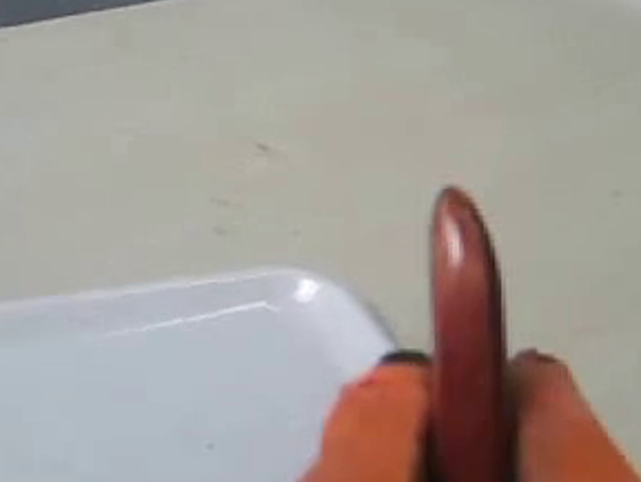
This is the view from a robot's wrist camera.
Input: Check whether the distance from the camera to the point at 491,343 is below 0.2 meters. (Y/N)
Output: Y.
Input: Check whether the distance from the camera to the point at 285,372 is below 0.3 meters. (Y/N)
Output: N.
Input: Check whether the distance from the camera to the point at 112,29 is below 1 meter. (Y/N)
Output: Y.
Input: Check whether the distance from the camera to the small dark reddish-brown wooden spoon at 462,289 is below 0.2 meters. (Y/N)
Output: Y.
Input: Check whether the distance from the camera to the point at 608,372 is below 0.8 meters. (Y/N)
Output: Y.
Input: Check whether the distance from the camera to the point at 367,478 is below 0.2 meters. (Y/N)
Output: Y.
